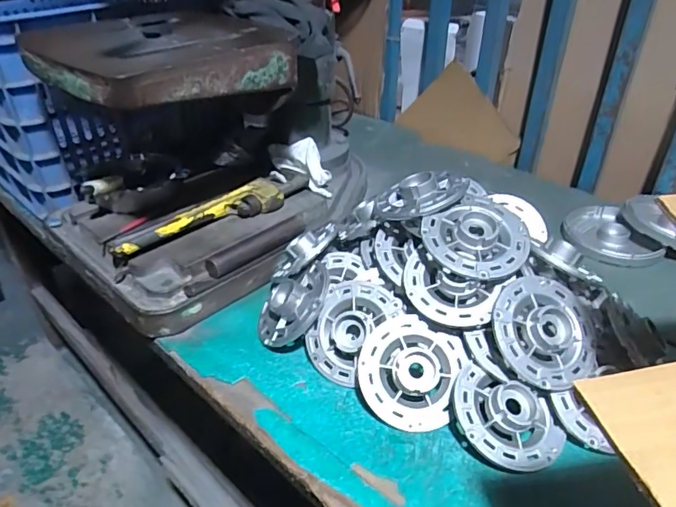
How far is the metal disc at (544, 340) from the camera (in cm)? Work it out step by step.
Opposite edges: (544, 276), (544, 390)
Physical size ≈ 11.1 cm
Size in pixels = 390 - 276 = 114 px
Focal length ≈ 510 px
Depth = focal length · physical size / size in pixels = 510 · 11.1 / 114 = 49.7 cm
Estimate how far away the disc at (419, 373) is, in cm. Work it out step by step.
Opposite edges: (411, 314), (411, 433)
Physical size ≈ 11.6 cm
Size in pixels = 433 - 314 = 119 px
Depth = focal length · physical size / size in pixels = 510 · 11.6 / 119 = 49.7 cm
